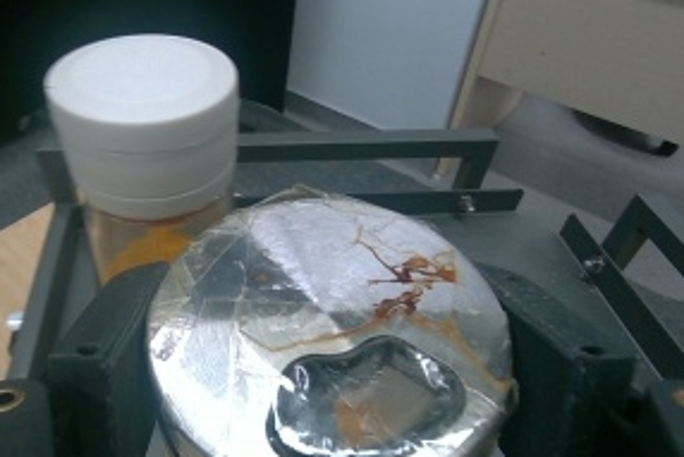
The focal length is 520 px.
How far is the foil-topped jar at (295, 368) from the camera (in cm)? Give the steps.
Physical size ~ 5.1 cm
Endpoints: (151, 368), (510, 368)
Size in the image = 510 - 151 = 359 px
Depth = focal length * physical size / size in the image = 520 * 5.1 / 359 = 7.4 cm
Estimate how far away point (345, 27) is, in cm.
166.8
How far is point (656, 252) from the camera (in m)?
1.52
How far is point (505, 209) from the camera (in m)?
0.30
